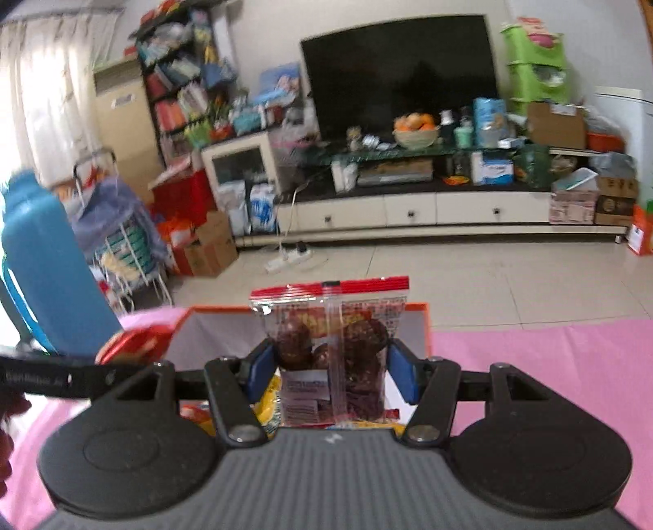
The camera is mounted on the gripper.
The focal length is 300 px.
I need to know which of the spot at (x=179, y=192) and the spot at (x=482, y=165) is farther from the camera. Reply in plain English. As for the spot at (x=179, y=192) and the spot at (x=482, y=165), the farther away is the spot at (x=179, y=192).
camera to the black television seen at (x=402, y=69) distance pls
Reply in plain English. From the viewpoint of this photo, the black television seen at (x=402, y=69) is 1.25 m away.
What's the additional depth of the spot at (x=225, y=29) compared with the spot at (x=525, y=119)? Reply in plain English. The depth offset of the spot at (x=225, y=29) relative to the spot at (x=525, y=119) is 0.33 m.
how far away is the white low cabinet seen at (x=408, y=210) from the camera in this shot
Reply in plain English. The distance from the camera to the white low cabinet seen at (x=408, y=210) is 1.35 m.
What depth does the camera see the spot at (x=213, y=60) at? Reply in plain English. The spot at (x=213, y=60) has a depth from the camera of 1.55 m.
